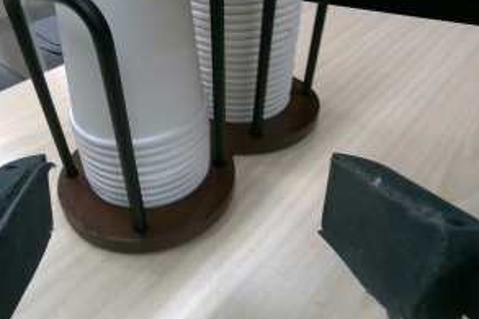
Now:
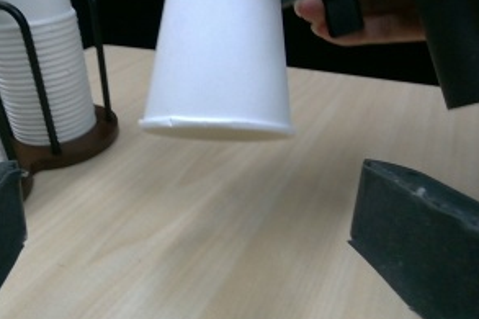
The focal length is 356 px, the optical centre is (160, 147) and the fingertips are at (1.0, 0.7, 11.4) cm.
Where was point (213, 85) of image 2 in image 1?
out of view
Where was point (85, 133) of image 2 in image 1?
[283, 110]
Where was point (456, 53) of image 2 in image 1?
out of view
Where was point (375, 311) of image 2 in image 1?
out of view
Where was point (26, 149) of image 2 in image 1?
[227, 128]
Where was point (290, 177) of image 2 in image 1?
out of view
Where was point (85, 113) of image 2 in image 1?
[288, 85]
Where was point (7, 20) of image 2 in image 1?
out of view
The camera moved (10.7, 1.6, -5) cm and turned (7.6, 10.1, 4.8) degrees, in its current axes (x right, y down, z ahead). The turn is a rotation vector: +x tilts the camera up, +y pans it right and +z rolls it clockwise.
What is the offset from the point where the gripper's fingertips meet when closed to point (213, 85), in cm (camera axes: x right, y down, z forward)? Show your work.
Same point in image 1: out of view, so can't triangulate
Depth ≈ 14.9 cm
Right of the camera = (x − centre x) × depth ÷ focal length = (213 − 160) × 14.9 ÷ 356 = 2.2 cm
Down from the camera = (y − centre y) × depth ÷ focal length = (85 − 147) × 14.9 ÷ 356 = -2.6 cm
From the fingertips = (right, down, depth) − fingertips = (2.2, -2.6, 14.9) − (1.0, 0.7, 11.4) = (1.2, -3.3, 3.5) cm
Between the fingers? no
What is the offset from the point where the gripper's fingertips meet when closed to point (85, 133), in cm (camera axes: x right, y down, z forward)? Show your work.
Same point in image 1: (283, 110)
Lens distortion: small
Corrected for the turn = (283, 110) rotated by (-7.6, -10.1, -4.8) degrees = (214, 151)
Parallax in x = 214 − 85 = 129 px
Pixels from centre = 214 − 160 = 54 px
Depth = (focal length × move right − pixels from centre × move ahead) ÷ parallax = (356 × 10.7 − 54 × (-5)) ÷ 129 = (3809.2 − (-270)) ÷ 129 = 4079.2 ÷ 129 = 31.6 cm
Right of the camera = (x − centre x) × depth ÷ focal length = (85 − 160) × 31.6 ÷ 356 = -6.7 cm
Down from the camera = (y − centre y) × depth ÷ focal length = (133 − 147) × 31.6 ÷ 356 = -1.2 cm
From the fingertips = (right, down, depth) − fingertips = (-6.7, -1.2, 31.6) − (1.0, 0.7, 11.4) = (-7.7, -1.9, 20.2) cm
Between the fingers? no
